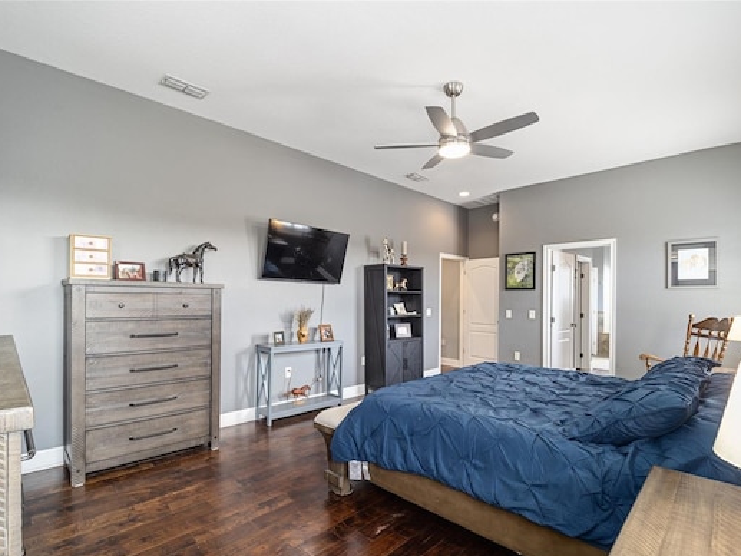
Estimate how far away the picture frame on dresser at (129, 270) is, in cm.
321.9
